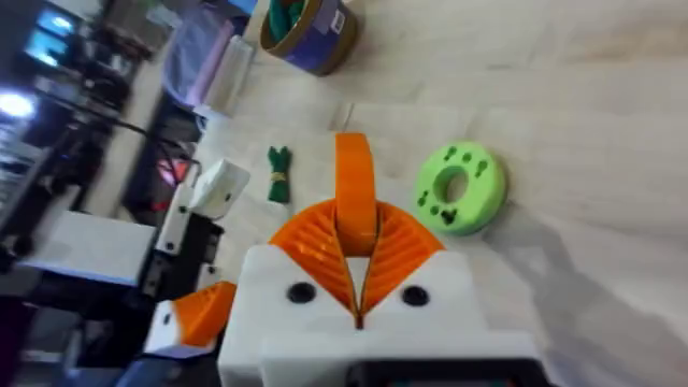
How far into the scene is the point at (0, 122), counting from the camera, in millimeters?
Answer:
3597 mm
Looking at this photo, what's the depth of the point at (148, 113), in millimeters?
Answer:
2294 mm
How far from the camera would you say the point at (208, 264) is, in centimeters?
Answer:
38.9 cm
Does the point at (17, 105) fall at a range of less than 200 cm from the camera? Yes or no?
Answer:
No
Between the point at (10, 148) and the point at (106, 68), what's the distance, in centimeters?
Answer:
125.4 cm
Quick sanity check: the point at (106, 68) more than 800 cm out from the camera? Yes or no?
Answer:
No
